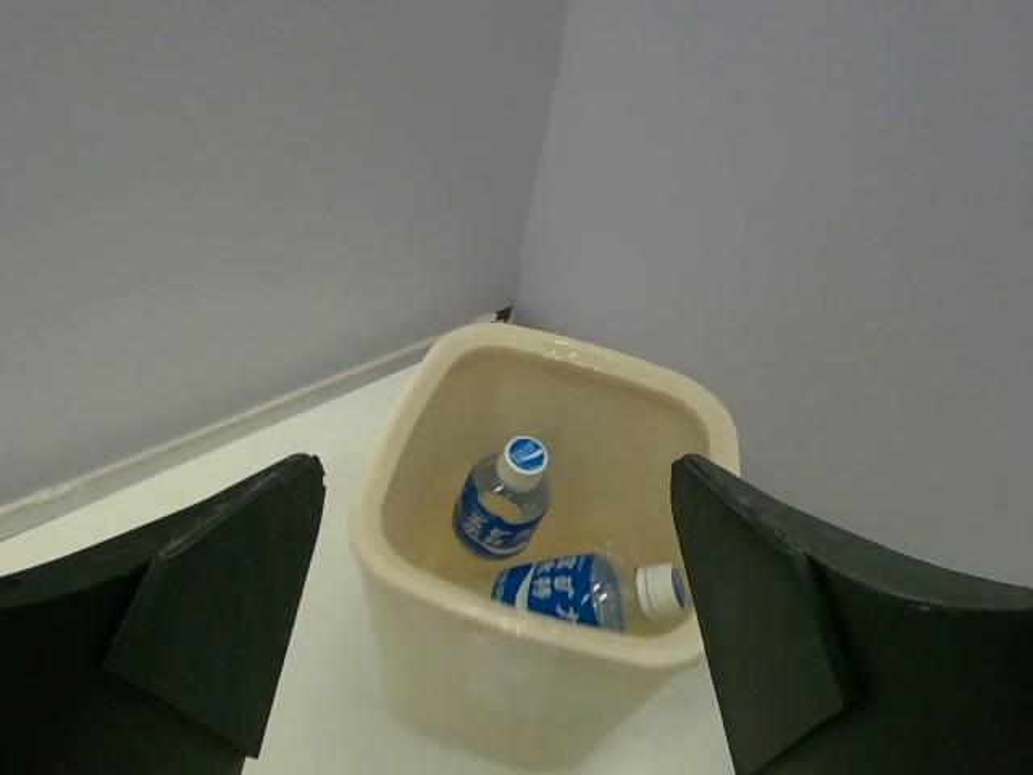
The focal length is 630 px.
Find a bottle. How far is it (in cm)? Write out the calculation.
Position in the image: (504, 499)
Endpoints: (466, 478), (543, 516)
Span in the image = √((543 - 466)² + (516 - 478)²) = 86 px
Actual span ≈ 5.8 cm
Depth = focal length × actual span / span in the image = 630 × 5.8 / 86 = 42.5 cm
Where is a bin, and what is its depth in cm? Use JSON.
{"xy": [518, 687], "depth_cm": 31.7}
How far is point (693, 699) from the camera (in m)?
0.530
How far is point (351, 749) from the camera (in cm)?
46.6
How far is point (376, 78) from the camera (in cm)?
52.7
